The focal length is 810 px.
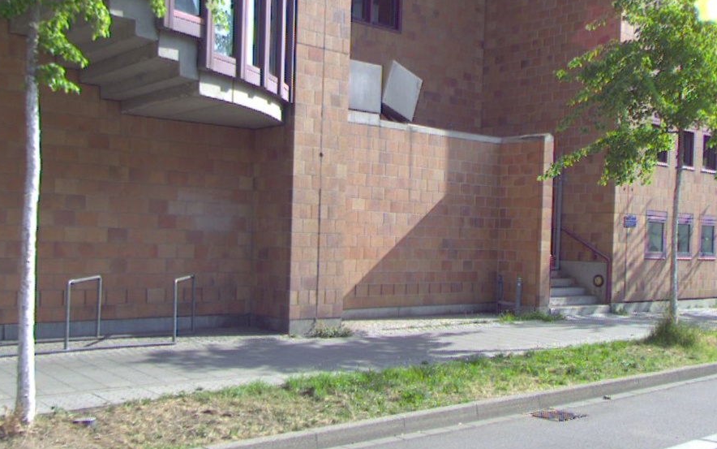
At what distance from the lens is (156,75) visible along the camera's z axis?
30.5 feet

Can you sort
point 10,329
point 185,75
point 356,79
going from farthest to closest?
point 356,79 > point 10,329 > point 185,75

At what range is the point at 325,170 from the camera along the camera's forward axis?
1176 centimetres

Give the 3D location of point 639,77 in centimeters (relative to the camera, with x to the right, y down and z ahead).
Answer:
(390, -197, 1159)

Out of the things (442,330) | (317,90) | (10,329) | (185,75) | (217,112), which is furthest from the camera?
(442,330)

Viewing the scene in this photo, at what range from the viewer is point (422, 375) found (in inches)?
345

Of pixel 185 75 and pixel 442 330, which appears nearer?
pixel 185 75

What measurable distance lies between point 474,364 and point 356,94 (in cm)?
568

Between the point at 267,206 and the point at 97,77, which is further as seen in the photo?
the point at 267,206

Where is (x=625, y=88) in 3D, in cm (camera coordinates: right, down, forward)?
(442, -218, 1378)

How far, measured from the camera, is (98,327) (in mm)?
10227

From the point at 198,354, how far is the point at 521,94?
12.0 meters

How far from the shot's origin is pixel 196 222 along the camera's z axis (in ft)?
37.6

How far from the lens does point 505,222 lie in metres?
16.0

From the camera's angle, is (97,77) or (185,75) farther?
(97,77)

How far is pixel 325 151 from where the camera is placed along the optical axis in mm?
11763

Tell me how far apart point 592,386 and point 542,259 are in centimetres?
649

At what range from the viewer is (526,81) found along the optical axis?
61.6ft

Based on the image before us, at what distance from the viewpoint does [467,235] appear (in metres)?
15.4

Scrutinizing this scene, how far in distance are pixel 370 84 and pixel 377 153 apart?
112cm

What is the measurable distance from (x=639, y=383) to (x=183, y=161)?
259 inches

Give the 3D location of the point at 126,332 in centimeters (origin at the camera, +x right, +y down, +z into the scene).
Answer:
(-314, 140, 1063)

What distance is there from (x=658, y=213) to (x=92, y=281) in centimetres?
1268
